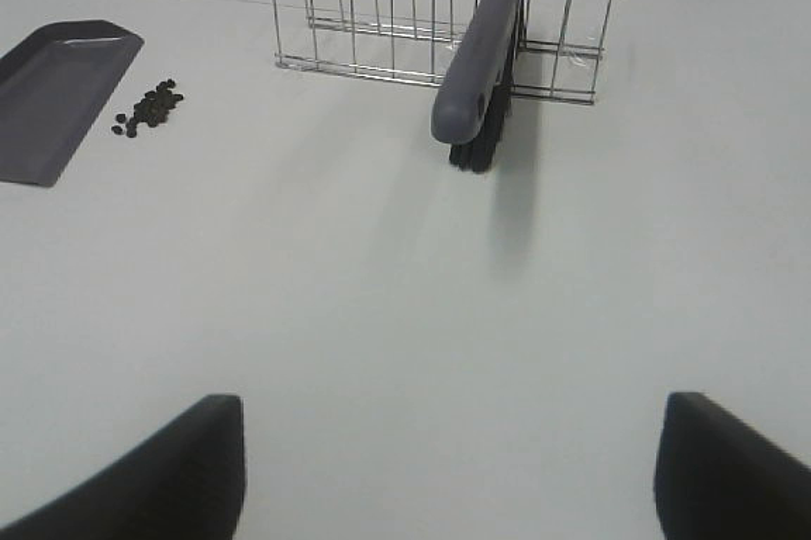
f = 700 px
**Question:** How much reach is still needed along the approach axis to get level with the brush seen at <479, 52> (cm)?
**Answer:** ~37.7 centimetres.

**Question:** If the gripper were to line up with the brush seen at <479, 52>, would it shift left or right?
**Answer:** Right.

